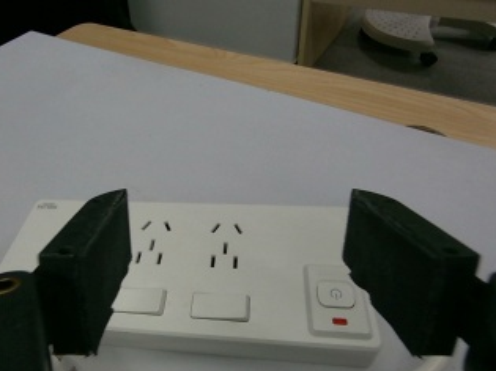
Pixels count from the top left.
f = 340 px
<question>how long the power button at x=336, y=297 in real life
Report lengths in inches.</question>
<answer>0.7 in</answer>
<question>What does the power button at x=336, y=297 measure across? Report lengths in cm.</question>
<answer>1.3 cm</answer>
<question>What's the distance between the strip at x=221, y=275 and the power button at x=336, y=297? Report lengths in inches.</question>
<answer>2.3 in</answer>
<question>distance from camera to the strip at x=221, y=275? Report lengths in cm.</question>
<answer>18.6 cm</answer>
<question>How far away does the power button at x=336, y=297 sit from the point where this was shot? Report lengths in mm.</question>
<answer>170 mm</answer>
